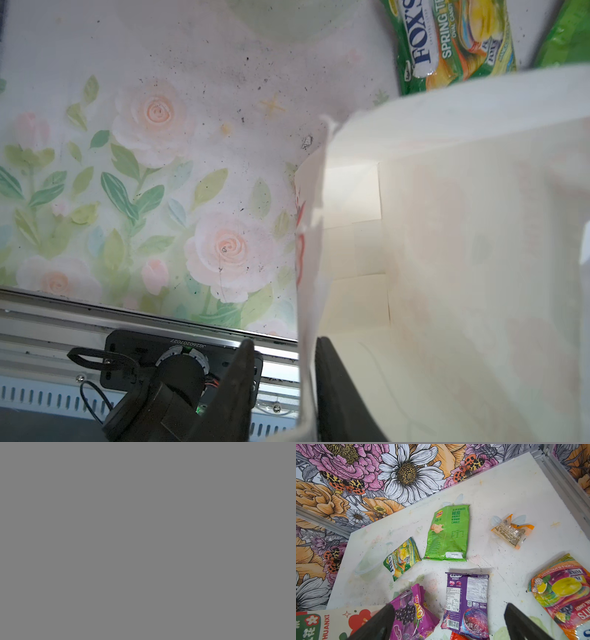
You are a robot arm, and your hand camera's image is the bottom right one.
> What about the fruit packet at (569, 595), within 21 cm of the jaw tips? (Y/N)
N
